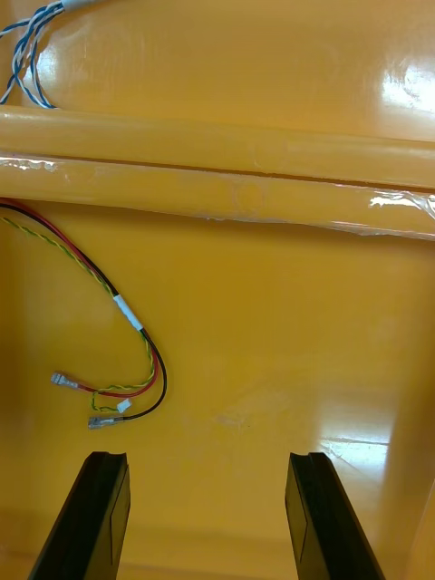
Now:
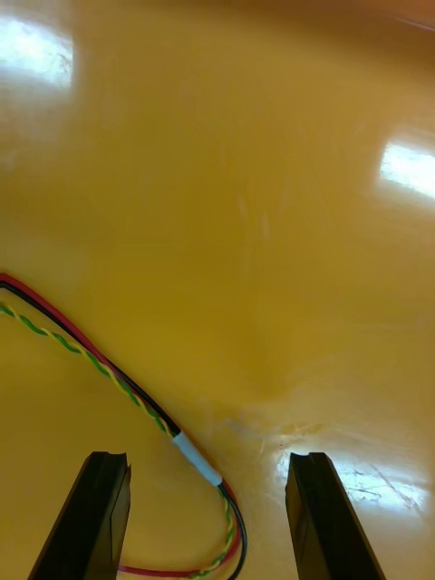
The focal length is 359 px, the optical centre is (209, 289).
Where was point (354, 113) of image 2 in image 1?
[251, 262]
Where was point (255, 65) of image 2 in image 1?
[199, 248]
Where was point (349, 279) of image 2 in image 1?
[266, 338]
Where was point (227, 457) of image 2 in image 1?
[221, 436]
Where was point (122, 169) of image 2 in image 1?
[144, 302]
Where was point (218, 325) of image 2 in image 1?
[204, 369]
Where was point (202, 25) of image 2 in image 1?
[171, 236]
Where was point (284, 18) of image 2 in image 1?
[209, 227]
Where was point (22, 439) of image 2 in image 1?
[111, 439]
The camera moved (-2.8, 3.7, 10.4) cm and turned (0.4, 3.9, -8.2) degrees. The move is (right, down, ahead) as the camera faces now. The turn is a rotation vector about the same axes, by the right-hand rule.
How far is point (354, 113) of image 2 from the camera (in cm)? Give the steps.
In image 1: (251, 262)
Lens distortion: small
Without the rotation = (251, 262) rotated by (-0.4, -3.9, 8.2) degrees = (230, 269)
Disparity in y = 269 − 113 = 156 px
Pixels from centre = 269 − 289 = -20 px
Depth = (focal length × move down − pixels from centre × move ahead) ÷ disparity = (359 × 3.7 − (-20) × 10.4) ÷ 156 = (1328.3 − (-208)) ÷ 156 = 1536.3 ÷ 156 = 9.8 cm
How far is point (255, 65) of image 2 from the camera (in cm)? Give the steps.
In image 1: (199, 248)
Lens distortion: small
Without the rotation = (199, 248) rotated by (-0.4, -3.9, 8.2) degrees = (180, 248)
Disparity in y = 248 − 65 = 183 px
Pixels from centre = 248 − 289 = -41 px
Depth = (focal length × move down − pixels from centre × move ahead) ÷ disparity = (359 × 3.7 − (-41) × 10.4) ÷ 183 = (1328.3 − (-426.4)) ÷ 183 = 1754.7 ÷ 183 = 9.6 cm
